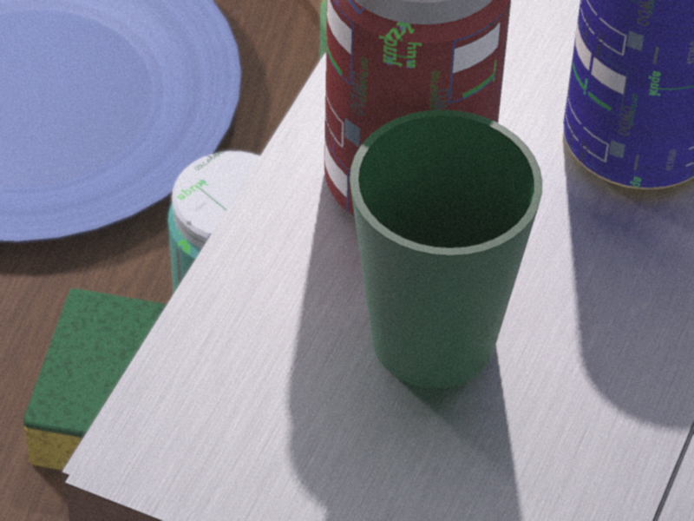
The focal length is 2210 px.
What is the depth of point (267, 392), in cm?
85.7
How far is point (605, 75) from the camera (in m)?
0.883
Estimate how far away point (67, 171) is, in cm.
131.9
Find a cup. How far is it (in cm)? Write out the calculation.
Pixel: (445, 206)
Edges: (355, 222), (518, 272)
Span in the image = √((518 - 355)² + (272 - 222)²) = 170 px
True span ≈ 6.4 cm
Depth = focal length · true span / span in the image = 2210 · 6.4 / 170 = 83.2 cm
